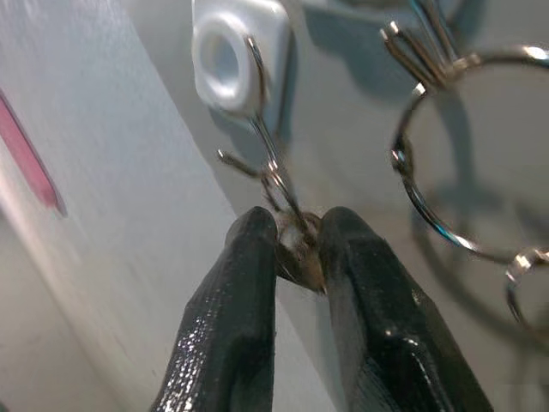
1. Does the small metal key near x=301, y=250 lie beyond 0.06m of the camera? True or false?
true
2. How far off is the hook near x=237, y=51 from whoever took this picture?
Roughly 0.104m from the viewpoint.
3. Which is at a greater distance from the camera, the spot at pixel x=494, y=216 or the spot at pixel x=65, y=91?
The spot at pixel x=65, y=91 is farther.
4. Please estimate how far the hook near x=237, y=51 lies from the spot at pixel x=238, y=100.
Estimated: 0.015m.
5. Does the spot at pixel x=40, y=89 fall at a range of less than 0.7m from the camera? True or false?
true
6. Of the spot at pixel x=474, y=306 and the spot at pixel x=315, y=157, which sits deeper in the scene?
It's the spot at pixel x=315, y=157.
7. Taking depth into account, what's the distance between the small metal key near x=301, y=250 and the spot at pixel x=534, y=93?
It's about 0.073m.
